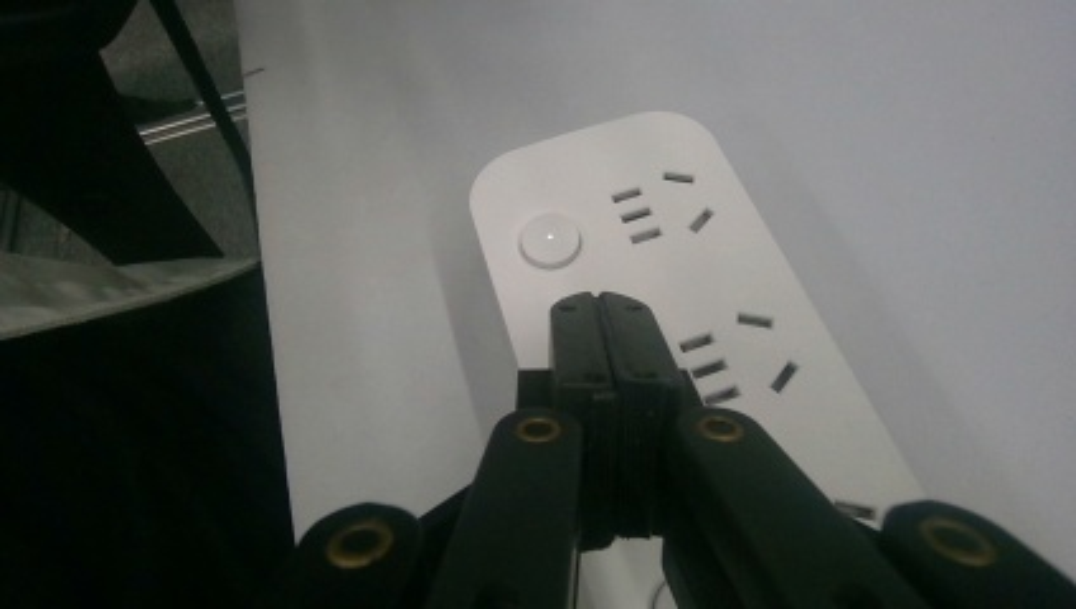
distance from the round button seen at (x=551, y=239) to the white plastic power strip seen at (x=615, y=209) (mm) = 18
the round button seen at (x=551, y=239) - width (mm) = 14
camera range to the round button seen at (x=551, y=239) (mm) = 135
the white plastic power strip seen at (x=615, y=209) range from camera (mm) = 139
